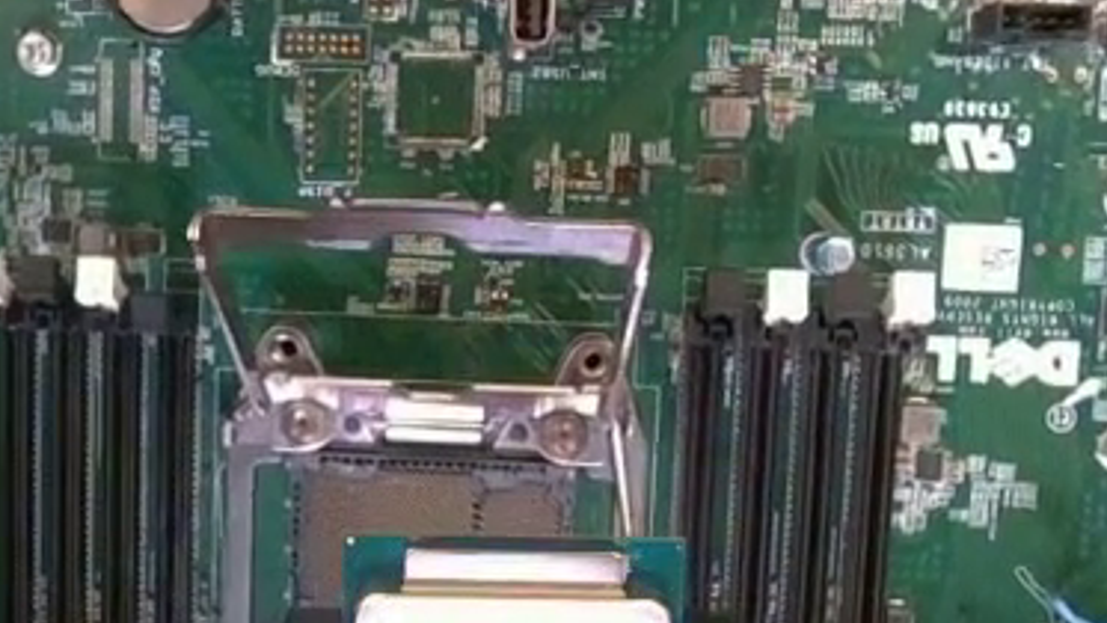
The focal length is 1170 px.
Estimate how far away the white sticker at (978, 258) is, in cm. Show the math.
Actual size ≈ 1.3 cm
Endpoints: (945, 258), (1019, 258)
Size in pixels = 1019 - 945 = 74 px
Depth = focal length × actual size / size in pixels = 1170 × 1.3 / 74 = 20.6 cm
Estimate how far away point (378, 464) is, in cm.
20.7
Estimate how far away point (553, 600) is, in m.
0.140
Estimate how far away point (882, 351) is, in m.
0.199
